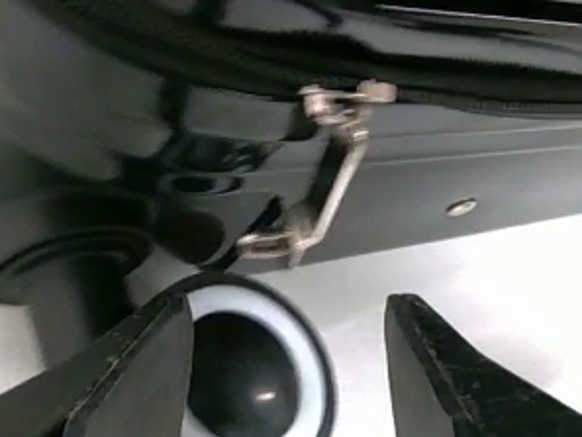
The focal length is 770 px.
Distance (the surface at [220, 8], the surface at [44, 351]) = 10 centimetres.
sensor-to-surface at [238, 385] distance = 18 centimetres.
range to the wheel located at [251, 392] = 18 centimetres.
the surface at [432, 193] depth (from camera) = 23 centimetres.
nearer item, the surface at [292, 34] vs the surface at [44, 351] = The surface at [292, 34].
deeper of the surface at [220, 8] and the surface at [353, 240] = The surface at [353, 240].
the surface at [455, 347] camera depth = 11 centimetres.
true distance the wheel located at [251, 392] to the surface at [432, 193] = 9 centimetres.
